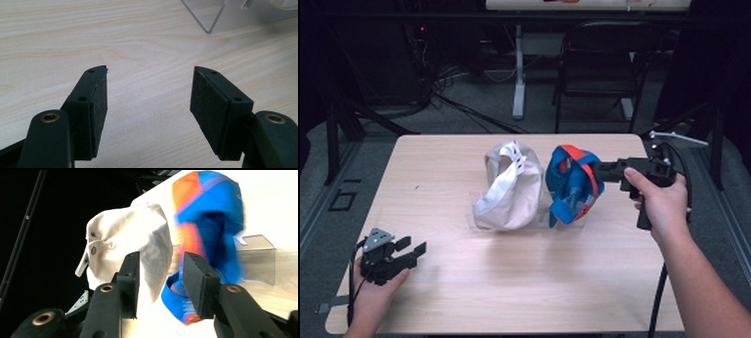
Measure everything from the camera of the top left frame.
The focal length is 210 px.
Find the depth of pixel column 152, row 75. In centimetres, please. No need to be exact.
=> 18 centimetres
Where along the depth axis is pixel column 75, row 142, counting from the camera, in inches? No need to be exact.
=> 3 inches
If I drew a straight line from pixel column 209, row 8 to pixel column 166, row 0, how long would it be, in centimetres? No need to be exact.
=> 5 centimetres
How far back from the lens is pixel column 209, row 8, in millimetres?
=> 244 millimetres
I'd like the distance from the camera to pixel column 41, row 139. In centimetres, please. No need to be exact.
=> 6 centimetres
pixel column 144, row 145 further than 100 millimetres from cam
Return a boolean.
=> true
